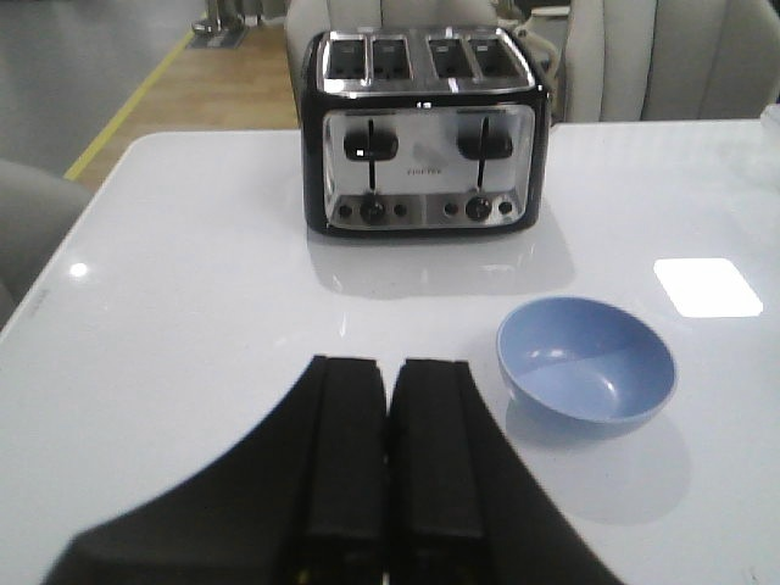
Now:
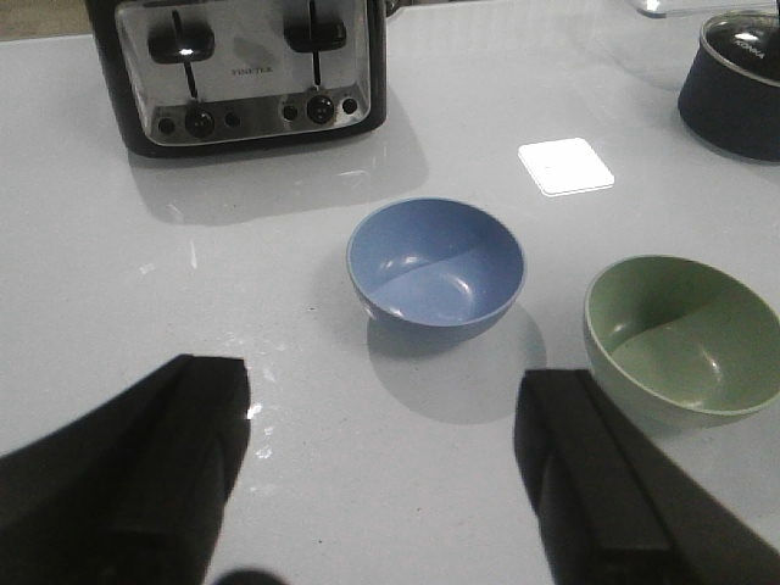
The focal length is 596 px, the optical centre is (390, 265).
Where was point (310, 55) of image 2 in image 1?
[476, 162]
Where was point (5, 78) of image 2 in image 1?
[215, 161]
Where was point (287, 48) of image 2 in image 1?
[458, 155]
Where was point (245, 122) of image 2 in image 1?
[411, 213]
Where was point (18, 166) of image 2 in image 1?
[219, 233]
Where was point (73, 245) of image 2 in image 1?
[256, 303]
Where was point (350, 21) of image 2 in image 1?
[517, 136]
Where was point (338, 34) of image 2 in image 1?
[504, 146]
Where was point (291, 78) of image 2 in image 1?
[457, 180]
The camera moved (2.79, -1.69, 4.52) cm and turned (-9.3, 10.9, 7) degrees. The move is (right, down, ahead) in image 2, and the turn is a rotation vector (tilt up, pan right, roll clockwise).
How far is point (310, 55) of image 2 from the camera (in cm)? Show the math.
Same point in image 1: (476, 162)
Lens distortion: small
Without the rotation = (476, 162) rotated by (9.3, -10.9, -7) degrees = (344, 56)
Shift in x = 344 - 310 = 34 px
Pixels from centre = 344 - 390 = -46 px
Depth = (focal length × move right - pixels from centre × move ahead) / shift = (596 × 2.79 - (-46) × 4.52) / 34 = (1662.84 - (-207.92)) / 34 = 1870.76 / 34 = 55.0 cm
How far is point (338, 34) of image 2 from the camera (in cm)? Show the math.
Same point in image 1: (504, 146)
Lens distortion: small
Without the rotation = (504, 146) rotated by (9.3, -10.9, -7) degrees = (370, 37)
Shift in x = 370 - 338 = 32 px
Pixels from centre = 370 - 390 = -20 px
Depth = (focal length × move right - pixels from centre × move ahead) / shift = (596 × 2.79 - (-20) × 4.52) / 32 = (1662.84 - (-90.4)) / 32 = 1753.24 / 32 = 54.8 cm
